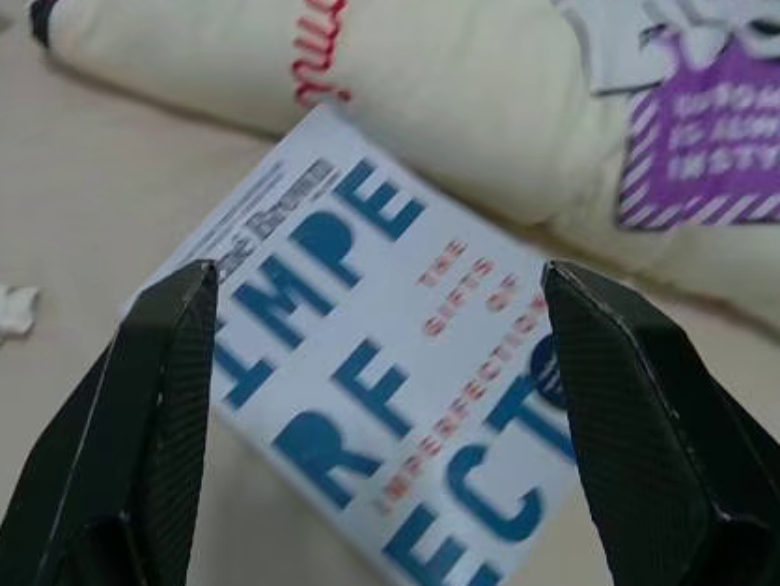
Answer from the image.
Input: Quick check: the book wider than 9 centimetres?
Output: Yep.
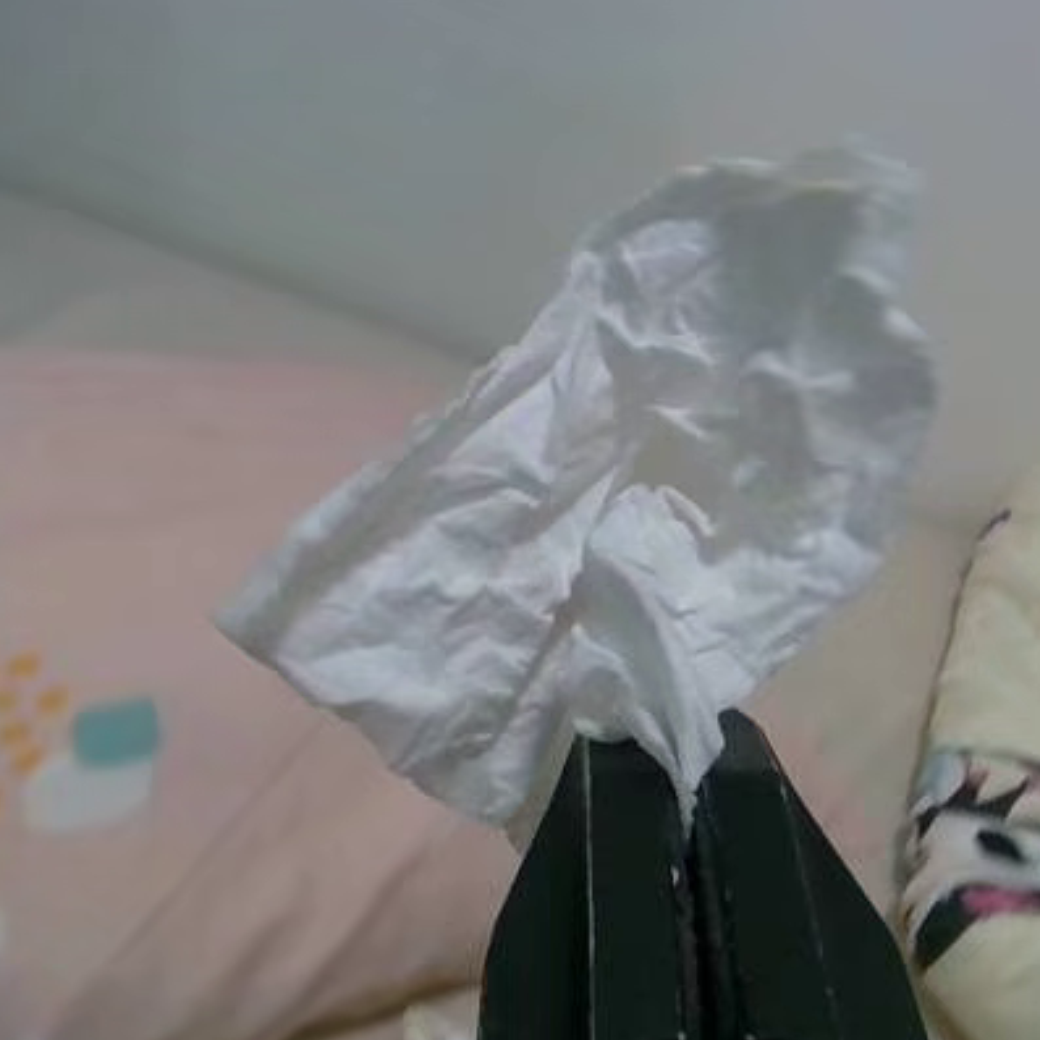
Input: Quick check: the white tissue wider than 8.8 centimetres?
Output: Nope.
